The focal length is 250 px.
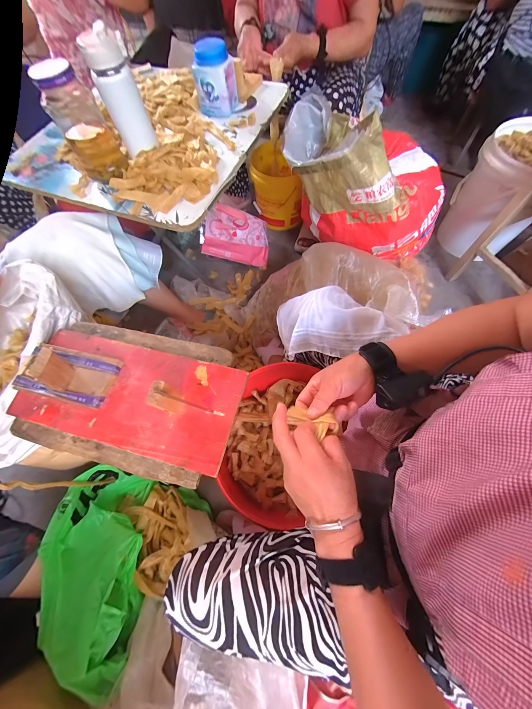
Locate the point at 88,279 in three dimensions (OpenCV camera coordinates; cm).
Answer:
(-44.6, -18.9, 63.9)

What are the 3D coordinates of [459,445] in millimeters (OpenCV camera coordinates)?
(182, 85, 239)

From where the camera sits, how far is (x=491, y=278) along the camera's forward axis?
0.98 m

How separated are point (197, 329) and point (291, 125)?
2.110 ft

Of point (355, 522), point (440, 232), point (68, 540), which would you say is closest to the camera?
point (355, 522)

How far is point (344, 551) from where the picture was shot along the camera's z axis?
0.25 metres

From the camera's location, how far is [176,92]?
660mm

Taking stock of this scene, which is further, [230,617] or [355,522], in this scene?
[230,617]

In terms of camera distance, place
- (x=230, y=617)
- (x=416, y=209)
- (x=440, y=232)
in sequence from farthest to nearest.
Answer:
(x=440, y=232)
(x=416, y=209)
(x=230, y=617)

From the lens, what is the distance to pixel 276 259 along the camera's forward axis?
1104 mm

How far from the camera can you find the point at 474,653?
17.0 cm

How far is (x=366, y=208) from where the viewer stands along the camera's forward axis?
66.9 cm

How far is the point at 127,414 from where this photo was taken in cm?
41.5

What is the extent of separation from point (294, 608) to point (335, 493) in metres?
0.17

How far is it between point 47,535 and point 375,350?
30.37 inches

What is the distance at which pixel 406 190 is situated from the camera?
0.65 metres

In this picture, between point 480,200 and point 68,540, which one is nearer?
point 68,540

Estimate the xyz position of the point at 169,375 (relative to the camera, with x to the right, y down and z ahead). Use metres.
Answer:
(-0.166, 0.037, 0.437)

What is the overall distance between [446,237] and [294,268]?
0.70 metres

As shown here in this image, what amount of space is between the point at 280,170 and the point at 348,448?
1.12 m

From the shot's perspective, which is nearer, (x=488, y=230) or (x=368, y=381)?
(x=368, y=381)

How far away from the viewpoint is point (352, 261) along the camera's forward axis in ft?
2.21

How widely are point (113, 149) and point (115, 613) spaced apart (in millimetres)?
989
